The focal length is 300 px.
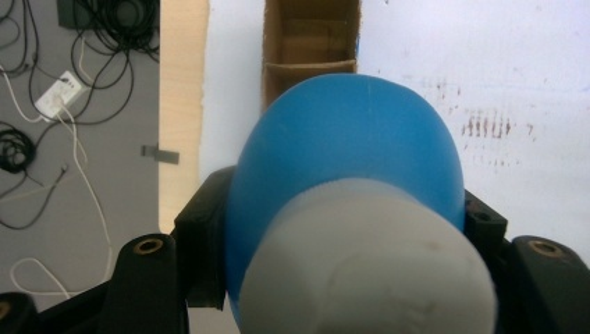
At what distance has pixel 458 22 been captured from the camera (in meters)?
0.448

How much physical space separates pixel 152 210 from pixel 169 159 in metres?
0.825

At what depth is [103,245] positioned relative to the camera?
1.291 meters

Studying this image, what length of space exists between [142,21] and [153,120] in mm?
375

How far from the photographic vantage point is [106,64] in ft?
3.881

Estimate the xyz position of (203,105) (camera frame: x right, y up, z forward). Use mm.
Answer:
(-154, 105, 507)

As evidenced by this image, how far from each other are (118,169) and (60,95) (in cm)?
37.7

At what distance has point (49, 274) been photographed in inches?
52.70

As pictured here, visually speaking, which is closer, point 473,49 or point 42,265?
point 473,49

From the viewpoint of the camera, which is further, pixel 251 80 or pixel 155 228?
pixel 155 228

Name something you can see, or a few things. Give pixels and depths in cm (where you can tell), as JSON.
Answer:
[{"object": "white cap", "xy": [365, 267]}, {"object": "bottle", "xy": [347, 142]}, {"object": "box", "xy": [309, 49], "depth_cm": 47.0}]

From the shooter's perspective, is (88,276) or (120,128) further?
(88,276)

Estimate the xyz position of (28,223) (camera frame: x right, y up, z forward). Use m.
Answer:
(-1.170, -0.245, 1.314)

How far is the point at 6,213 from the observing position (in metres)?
1.316

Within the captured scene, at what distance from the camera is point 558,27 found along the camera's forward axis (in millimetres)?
439

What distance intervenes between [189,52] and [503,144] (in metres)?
0.527

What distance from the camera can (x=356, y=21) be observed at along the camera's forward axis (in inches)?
12.67

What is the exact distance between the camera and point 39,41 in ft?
3.912
